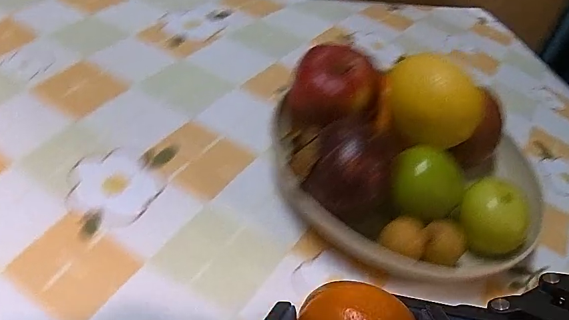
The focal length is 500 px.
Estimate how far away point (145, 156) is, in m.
0.284
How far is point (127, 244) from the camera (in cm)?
23.9
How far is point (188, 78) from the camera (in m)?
0.349
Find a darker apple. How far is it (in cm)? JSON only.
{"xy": [336, 81], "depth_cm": 30.1}
